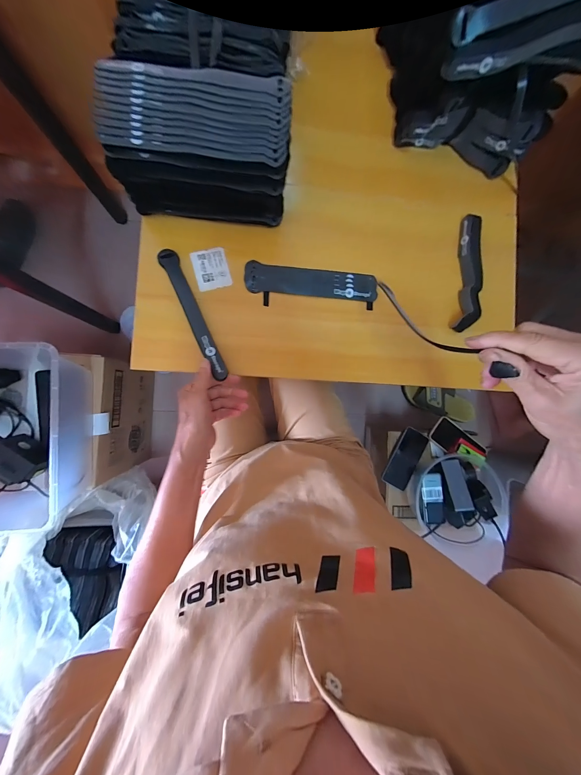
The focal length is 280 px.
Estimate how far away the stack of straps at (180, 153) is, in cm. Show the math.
Opposite edges: (97, 136), (290, 136)
Real size: about 24.0 cm
Apparent size = 290 - 97 = 193 px
Distance = focal length * real size / apparent size = 280 * 24.0 / 193 = 34.8 cm
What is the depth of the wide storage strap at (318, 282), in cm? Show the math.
Opposite edges: (244, 281), (377, 297)
Real size: about 20.2 cm
Apparent size = sqrt((377 - 244)^2 + (297 - 281)^2) = 134 px
Distance = focal length * real size / apparent size = 280 * 20.2 / 134 = 42.2 cm
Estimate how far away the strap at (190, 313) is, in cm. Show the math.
Opposite edges: (163, 249), (225, 379)
Real size: about 20.3 cm
Apparent size = sqrt((225 - 163)^2 + (379 - 249)^2) = 144 px
Distance = focal length * real size / apparent size = 280 * 20.3 / 144 = 39.5 cm
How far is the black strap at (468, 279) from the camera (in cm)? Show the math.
Opposite edges: (474, 214), (465, 329)
Real size: about 18.2 cm
Apparent size = sqrt((474 - 465)^2 + (329 - 214)^2) = 115 px
Distance = focal length * real size / apparent size = 280 * 18.2 / 115 = 44.3 cm
